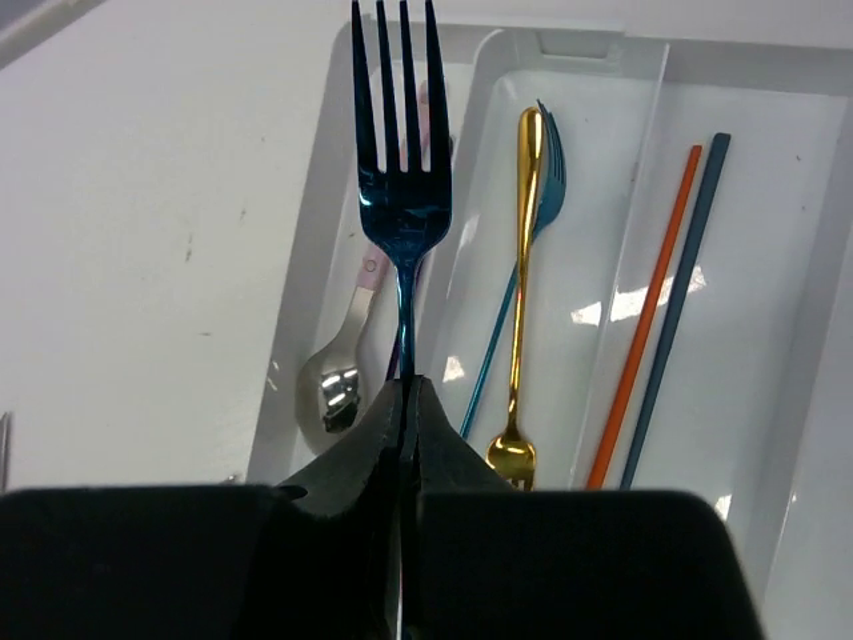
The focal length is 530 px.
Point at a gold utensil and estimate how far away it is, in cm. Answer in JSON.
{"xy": [523, 267], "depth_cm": 25.1}
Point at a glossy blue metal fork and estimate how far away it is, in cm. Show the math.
Location: (400, 200)
Edges: (359, 191), (451, 187)
Span in the image = sqrt((451 - 359)**2 + (191 - 187)**2) = 92 px
Physical span ~ 2.3 cm
Depth = focal length * physical span / span in the image = 530 * 2.3 / 92 = 13.2 cm
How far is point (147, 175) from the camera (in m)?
0.330
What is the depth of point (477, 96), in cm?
25.8
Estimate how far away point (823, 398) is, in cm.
21.9
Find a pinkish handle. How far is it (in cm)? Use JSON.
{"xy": [333, 387], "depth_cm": 27.5}
